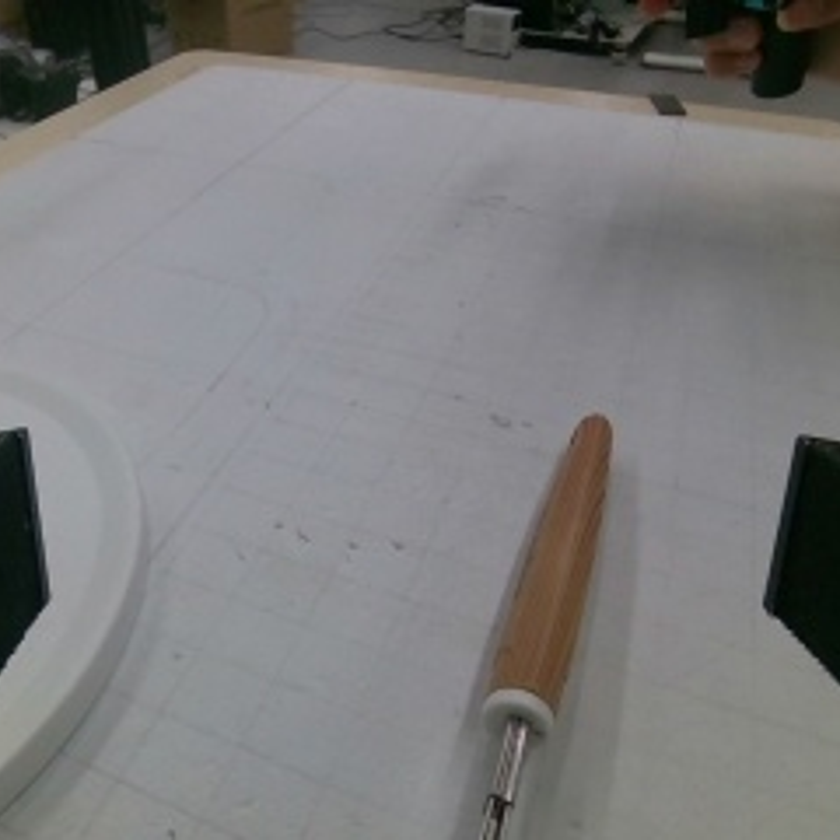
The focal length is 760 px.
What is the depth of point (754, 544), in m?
0.24
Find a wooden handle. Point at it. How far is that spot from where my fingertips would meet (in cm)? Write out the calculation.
Where the fingertips would meet: at (394, 470), depth ≈ 11.4 cm
Wooden handle: at (533, 659), depth ≈ 18.1 cm
Ahead = object depth - fingertip depth = 18.1 - 11.4 = 6.7 cm
Right of the fingertips ≈ 3.9 cm
Down from the fingertips ≈ 5.0 cm
Straight-line distance = √(ahead² + right² + down²) = √(6.7² + 3.9² + 5.0²) = 9.2 cm
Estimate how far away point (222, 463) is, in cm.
26.8
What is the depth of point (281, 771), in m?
0.18
